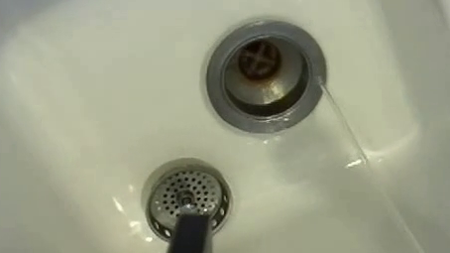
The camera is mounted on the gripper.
- width of the round drain at (268, 68) (m): 0.114
